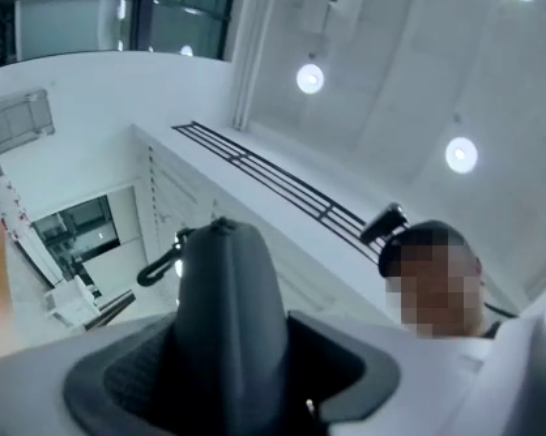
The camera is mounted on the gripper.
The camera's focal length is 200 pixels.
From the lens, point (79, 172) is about 6 ft away.
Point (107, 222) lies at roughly 10 ft from the camera.
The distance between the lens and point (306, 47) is 10 ft.
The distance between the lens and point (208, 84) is 10 ft.
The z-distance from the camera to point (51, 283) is 7 ft.
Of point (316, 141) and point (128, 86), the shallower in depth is point (128, 86).
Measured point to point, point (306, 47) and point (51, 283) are 22 ft apart.
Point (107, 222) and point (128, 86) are 9 ft apart.
